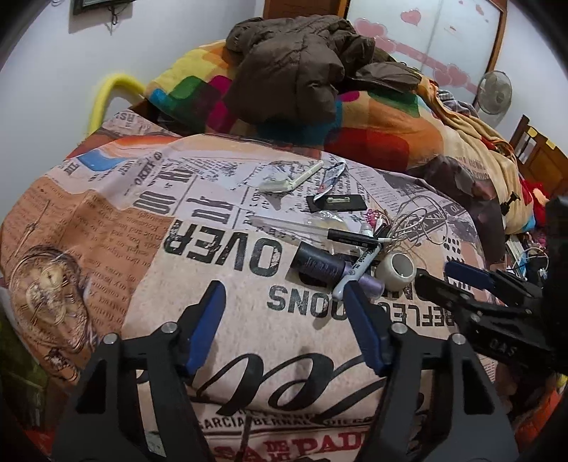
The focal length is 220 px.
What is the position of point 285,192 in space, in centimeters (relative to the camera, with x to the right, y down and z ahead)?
(0.1, -4.4, 25.9)

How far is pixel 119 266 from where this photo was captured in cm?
17.3

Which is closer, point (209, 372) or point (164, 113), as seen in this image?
point (209, 372)

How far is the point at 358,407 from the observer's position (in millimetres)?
125

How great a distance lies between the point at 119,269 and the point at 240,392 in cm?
16.2

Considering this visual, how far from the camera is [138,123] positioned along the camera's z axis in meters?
0.423

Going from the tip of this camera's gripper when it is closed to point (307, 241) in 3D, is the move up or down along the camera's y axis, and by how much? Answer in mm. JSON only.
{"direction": "up", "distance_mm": 23}

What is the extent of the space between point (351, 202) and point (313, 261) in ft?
0.376

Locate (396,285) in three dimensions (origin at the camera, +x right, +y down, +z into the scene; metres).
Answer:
(0.106, 0.054, 0.183)

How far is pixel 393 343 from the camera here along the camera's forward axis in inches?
2.68

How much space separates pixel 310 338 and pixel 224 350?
0.070 metres

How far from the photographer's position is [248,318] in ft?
0.542

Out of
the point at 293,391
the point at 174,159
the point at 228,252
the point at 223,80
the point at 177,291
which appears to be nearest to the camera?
the point at 293,391

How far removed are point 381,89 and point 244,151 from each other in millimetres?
330

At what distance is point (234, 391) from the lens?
13.0 cm

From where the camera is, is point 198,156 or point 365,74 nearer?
point 198,156

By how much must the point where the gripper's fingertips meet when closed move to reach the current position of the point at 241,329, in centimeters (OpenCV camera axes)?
(-3.4, 4.5, 2.9)

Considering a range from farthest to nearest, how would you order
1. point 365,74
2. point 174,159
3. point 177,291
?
point 365,74 > point 174,159 > point 177,291

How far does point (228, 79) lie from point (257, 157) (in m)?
0.328

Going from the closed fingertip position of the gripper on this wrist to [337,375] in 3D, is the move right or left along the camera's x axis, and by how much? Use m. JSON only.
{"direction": "right", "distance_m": 0.043}

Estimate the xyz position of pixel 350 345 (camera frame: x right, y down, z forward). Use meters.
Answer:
(0.055, 0.097, 0.158)

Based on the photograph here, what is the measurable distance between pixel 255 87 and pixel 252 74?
0.025 metres

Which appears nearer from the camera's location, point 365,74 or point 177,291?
point 177,291

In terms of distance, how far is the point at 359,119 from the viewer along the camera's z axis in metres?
0.366

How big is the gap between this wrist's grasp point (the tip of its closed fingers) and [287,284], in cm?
5.9

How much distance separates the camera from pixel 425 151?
355mm

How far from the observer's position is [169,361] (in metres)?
0.056
